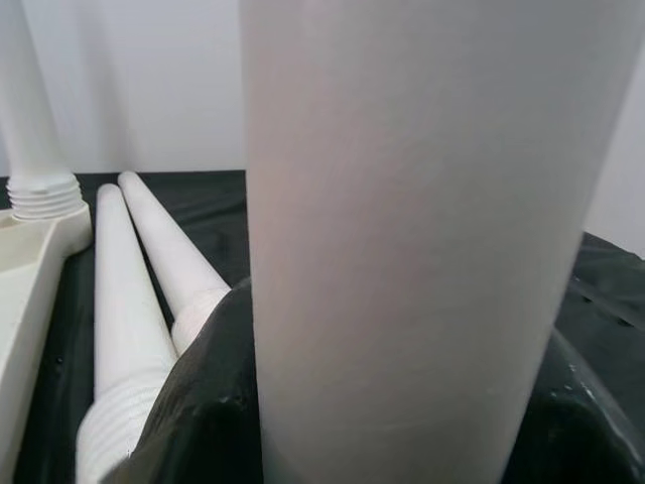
How far is pixel column 558, row 90 from where the picture was taken? 1.8 inches.
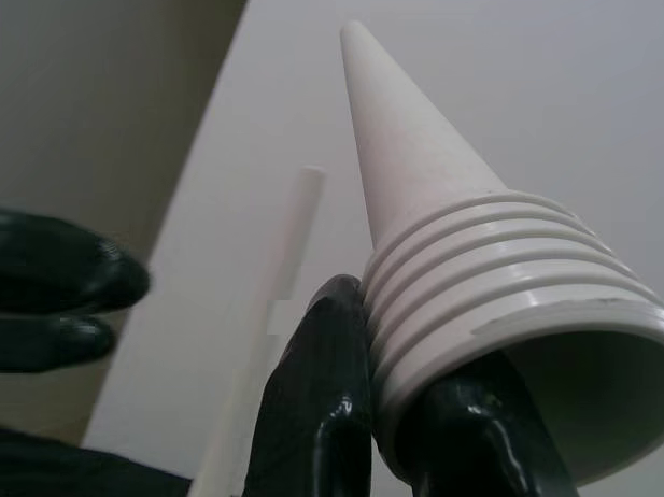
How far is pixel column 531, row 258 from where the picture was taken? 2.4 inches.
